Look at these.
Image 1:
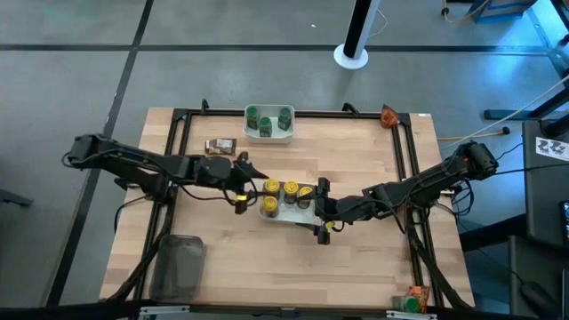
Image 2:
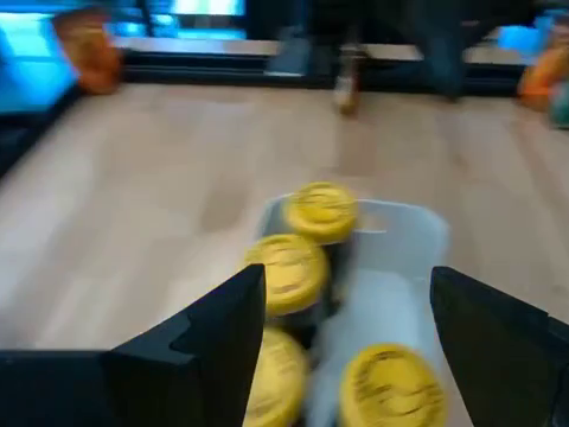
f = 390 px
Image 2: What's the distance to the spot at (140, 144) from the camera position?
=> 50.4 cm
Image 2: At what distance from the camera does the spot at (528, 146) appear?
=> 47.9 cm
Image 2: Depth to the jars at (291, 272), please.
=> 21.7 cm
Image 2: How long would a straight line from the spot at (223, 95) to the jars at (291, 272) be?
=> 43.3 cm
